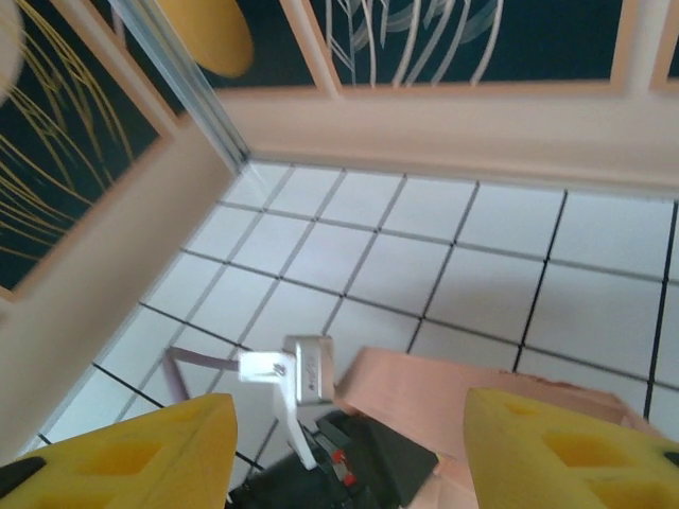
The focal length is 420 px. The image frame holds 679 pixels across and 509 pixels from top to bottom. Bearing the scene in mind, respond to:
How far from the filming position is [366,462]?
0.235 m

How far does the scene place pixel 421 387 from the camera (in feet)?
0.722

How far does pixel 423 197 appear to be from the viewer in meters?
0.541

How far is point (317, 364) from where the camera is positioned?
0.829ft

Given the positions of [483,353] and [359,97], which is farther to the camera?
[359,97]

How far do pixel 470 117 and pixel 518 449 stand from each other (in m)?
0.491

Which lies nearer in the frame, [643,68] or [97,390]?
[643,68]

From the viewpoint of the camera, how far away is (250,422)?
43.8 cm

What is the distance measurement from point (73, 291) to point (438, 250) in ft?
1.682

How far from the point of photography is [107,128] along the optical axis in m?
0.602

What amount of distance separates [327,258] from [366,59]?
246mm

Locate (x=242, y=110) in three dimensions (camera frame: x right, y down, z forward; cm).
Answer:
(-16.2, -24.8, 69.9)

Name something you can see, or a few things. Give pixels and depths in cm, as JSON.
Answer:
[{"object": "pink card", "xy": [408, 390], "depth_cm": 22.4}]

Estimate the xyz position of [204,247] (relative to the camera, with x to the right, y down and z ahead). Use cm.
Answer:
(-20.6, -1.7, 63.9)

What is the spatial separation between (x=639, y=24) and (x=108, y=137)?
25.24 inches

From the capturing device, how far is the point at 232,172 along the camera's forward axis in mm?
738

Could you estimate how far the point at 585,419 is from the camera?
73 millimetres

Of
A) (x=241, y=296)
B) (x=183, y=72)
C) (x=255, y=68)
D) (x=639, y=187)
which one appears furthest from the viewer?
(x=183, y=72)
